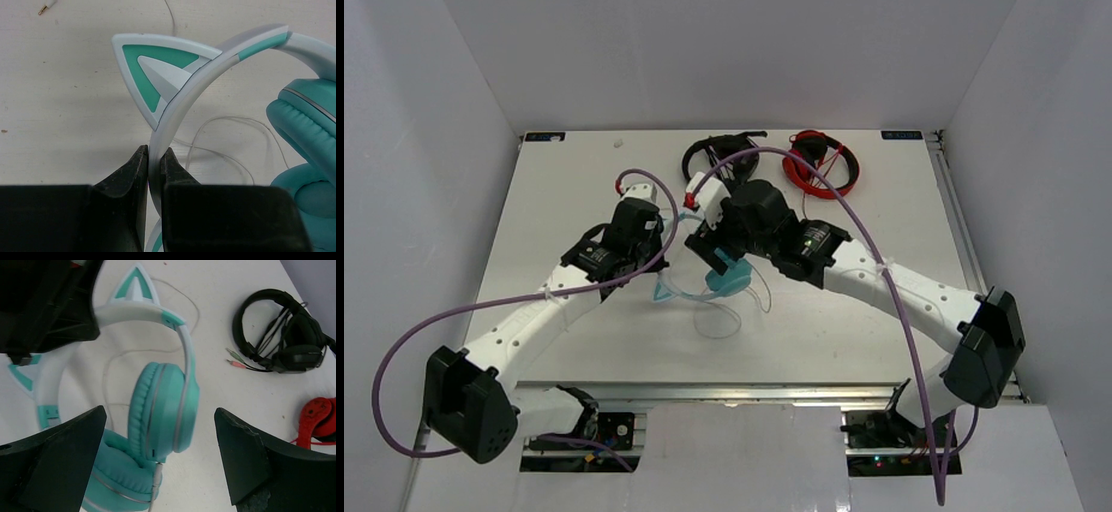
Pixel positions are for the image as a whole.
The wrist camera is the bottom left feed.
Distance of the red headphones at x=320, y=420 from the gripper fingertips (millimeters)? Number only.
381
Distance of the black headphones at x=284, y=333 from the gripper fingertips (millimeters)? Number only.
407
